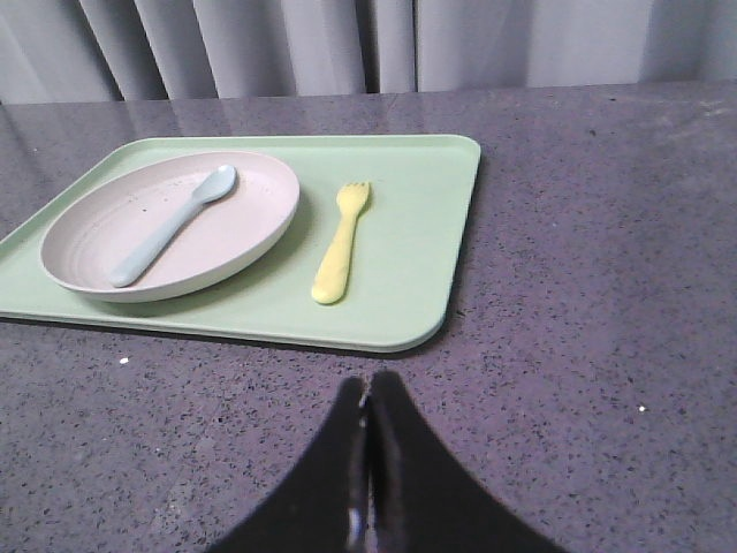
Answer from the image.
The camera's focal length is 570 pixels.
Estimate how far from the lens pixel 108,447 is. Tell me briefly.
Maybe 0.307 meters.
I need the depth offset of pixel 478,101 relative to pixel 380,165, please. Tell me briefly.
by 0.086 meters
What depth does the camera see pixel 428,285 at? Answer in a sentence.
Its depth is about 0.371 meters.
